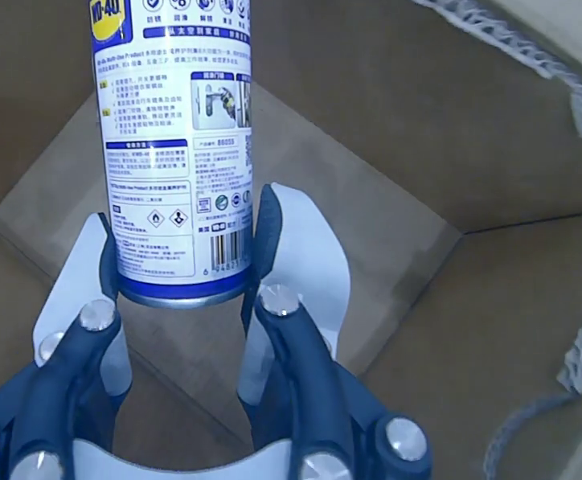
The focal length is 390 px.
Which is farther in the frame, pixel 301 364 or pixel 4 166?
pixel 4 166

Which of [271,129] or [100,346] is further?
[271,129]

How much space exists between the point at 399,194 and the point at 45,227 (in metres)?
0.272

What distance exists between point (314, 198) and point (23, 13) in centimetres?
22.6

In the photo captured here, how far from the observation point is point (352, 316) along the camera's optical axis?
0.968 ft

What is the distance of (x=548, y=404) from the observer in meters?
0.159

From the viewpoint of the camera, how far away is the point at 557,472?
0.141 meters

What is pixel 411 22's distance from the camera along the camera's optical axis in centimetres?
17.4

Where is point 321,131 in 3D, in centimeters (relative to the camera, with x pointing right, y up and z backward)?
(2.2, 8.0, -30.3)

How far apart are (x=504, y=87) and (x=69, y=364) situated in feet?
0.650

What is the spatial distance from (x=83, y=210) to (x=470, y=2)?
0.274 m

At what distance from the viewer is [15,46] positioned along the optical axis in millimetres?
188

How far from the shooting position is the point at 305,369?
7.8 cm

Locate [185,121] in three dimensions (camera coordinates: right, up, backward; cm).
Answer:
(-2.6, 2.8, -9.1)

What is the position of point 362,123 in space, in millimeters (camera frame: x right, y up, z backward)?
(47, 75, -267)

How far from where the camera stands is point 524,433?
15.9cm

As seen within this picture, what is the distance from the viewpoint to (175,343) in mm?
277

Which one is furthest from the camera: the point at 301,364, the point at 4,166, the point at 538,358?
the point at 4,166

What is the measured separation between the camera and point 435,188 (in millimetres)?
283

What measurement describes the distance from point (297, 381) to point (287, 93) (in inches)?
9.79

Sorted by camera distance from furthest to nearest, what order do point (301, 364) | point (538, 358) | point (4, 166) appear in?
point (4, 166), point (538, 358), point (301, 364)

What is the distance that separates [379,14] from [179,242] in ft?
0.485

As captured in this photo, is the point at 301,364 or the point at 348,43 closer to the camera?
the point at 301,364
